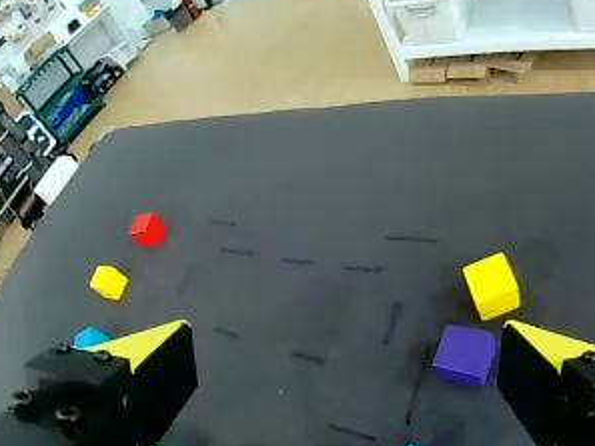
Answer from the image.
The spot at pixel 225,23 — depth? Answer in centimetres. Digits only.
345.6

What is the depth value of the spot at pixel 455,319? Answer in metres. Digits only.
0.278

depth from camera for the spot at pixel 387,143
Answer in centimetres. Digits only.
42.1

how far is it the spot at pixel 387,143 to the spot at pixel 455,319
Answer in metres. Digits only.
0.209

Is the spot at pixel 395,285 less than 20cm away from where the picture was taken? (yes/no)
No.

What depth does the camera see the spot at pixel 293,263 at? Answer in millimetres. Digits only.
384

